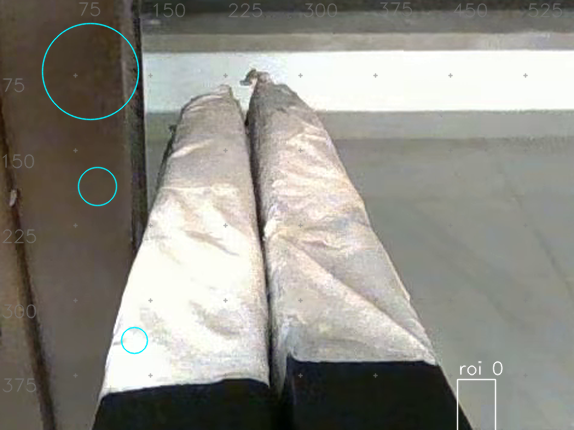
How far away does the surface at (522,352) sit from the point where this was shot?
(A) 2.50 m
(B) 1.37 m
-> B
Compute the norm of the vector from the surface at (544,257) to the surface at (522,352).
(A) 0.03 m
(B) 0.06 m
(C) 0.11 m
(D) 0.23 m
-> D
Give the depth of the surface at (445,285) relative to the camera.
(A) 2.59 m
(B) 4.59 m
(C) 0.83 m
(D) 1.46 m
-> D
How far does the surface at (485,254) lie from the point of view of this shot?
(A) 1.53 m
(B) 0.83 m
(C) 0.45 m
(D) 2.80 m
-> A
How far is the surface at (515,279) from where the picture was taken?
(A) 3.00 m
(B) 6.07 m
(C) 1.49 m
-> C
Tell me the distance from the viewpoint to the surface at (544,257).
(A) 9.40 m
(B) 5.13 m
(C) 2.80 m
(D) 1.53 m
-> D
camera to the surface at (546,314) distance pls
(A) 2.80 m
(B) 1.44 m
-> B
